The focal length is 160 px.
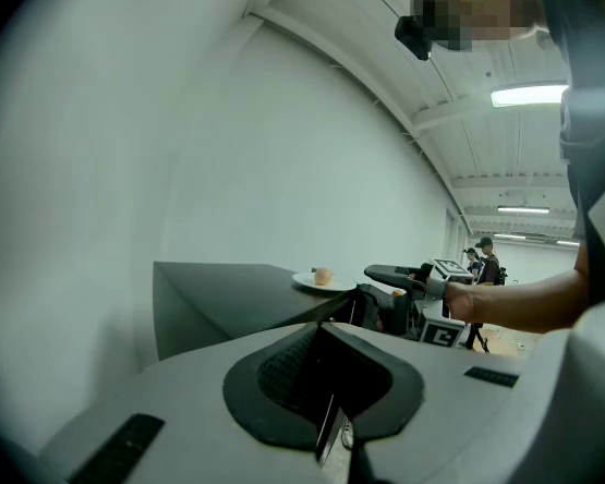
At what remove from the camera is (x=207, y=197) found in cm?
73.0

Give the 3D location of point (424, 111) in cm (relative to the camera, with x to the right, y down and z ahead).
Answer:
(139.2, -154.6, 132.0)

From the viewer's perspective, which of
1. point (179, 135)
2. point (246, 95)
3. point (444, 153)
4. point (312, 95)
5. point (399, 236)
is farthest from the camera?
point (444, 153)

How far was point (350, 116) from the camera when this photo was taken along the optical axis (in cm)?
117.4

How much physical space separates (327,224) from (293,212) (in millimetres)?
268

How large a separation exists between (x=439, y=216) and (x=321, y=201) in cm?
265.7

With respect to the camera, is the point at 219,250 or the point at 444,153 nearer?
the point at 219,250

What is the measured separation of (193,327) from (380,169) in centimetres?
171.4

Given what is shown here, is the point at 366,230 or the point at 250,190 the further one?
the point at 366,230

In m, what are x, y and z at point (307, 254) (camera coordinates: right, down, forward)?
(0.034, 0.081, 1.050)

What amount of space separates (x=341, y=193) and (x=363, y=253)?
54.0 centimetres

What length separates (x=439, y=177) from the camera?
2.32 m

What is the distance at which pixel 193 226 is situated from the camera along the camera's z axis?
706mm

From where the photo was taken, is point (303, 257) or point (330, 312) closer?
point (330, 312)

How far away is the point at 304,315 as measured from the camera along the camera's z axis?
207 mm

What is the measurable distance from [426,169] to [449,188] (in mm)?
999

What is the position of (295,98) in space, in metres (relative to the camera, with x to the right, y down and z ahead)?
(-0.063, -0.974, 0.914)

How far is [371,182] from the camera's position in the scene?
1334mm

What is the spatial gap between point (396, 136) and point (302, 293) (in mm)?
2127

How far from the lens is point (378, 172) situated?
1.39m

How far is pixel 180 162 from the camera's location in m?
0.64

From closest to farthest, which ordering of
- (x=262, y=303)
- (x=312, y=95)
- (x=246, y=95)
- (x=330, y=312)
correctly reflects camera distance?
(x=262, y=303), (x=330, y=312), (x=246, y=95), (x=312, y=95)

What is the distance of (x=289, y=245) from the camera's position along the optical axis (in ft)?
3.21
